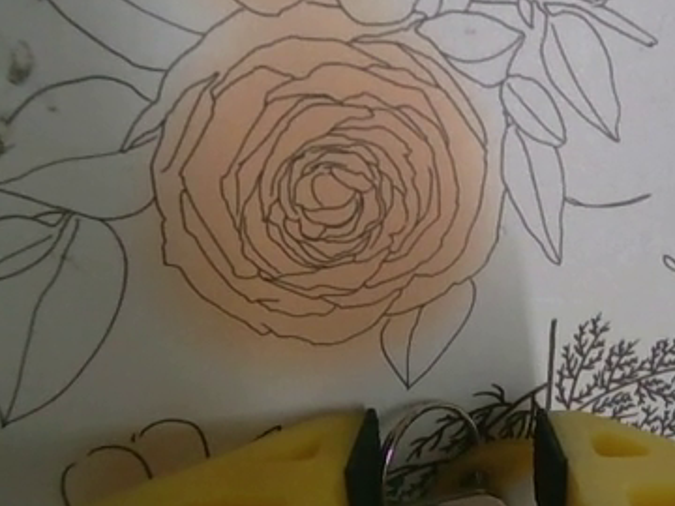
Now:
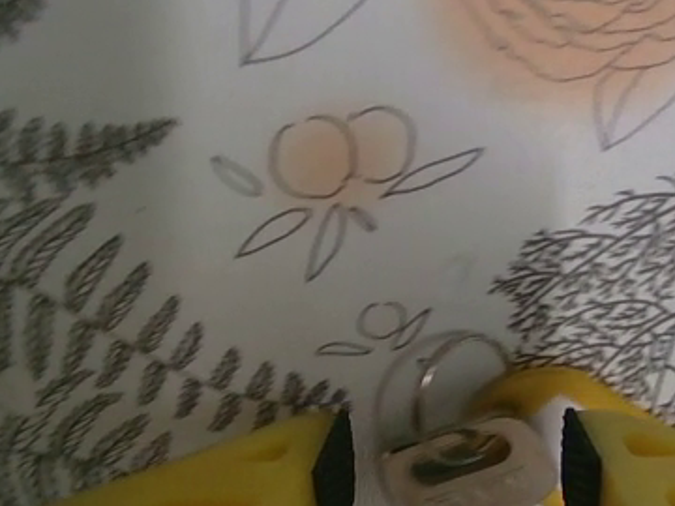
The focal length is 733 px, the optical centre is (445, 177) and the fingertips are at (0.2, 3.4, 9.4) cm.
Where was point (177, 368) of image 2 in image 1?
out of view
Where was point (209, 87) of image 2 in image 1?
out of view
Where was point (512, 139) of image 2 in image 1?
[309, 408]
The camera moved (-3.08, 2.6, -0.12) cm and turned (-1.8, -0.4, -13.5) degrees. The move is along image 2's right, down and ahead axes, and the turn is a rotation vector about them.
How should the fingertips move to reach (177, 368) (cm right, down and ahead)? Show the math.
Match in image 1: out of view, so can't triangulate
Depth ≈ 9.5 cm
Right of the camera = (x - centre x) · depth / focal length = (177 - 445) · 9.5 / 733 = -3.5 cm
Down from the camera = (y - centre y) · depth / focal length = (368 - 177) · 9.5 / 733 = 2.5 cm
Offset = (right, down, depth) - fingertips = (-3.5, 2.5, 9.5) - (0.2, 3.4, 9.4) = (-3.7, -0.9, 0.1) cm
Between the fingers? maybe
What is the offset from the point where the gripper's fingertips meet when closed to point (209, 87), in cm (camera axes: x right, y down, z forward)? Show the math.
Match in image 1: out of view, so can't triangulate
Depth ≈ 8.3 cm
Right of the camera = (x - centre x) · depth / focal length = (209 - 445) · 8.3 / 733 = -2.7 cm
Down from the camera = (y - centre y) · depth / focal length = (87 - 177) · 8.3 / 733 = -1.0 cm
Offset = (right, down, depth) - fingertips = (-2.7, -1.0, 8.3) - (0.2, 3.4, 9.4) = (-2.9, -4.4, -1.1) cm
Between the fingers? no
